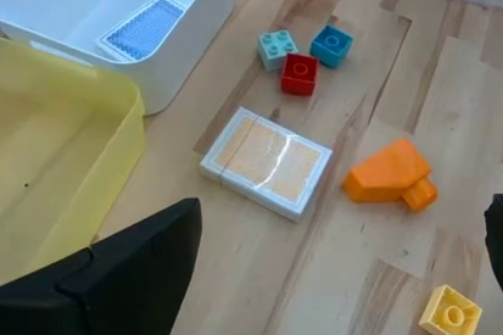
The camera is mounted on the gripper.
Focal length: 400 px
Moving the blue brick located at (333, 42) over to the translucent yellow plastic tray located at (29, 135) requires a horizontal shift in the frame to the left.
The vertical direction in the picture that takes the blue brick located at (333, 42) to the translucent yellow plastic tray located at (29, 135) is down.
